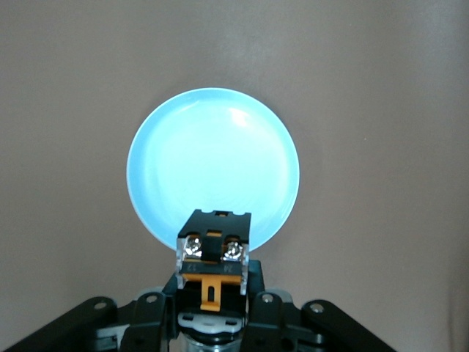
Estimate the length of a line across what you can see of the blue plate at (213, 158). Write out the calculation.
Real span ≈ 18.5 cm
Edge pixels: (127, 168), (299, 170)
Apparent span = √((299 - 127)² + (170 - 168)²) = 172 px
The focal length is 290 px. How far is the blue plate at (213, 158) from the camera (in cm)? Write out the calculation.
Distance from the camera = focal length · real span / apparent span = 290 · 18.5 / 172 = 31.2 cm
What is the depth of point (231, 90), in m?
0.296
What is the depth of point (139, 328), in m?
0.091
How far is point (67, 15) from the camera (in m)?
0.300
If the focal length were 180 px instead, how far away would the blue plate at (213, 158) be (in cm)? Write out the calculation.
Distance from the camera = focal length · real span / apparent span = 180 · 18.5 / 172 = 19.4 cm
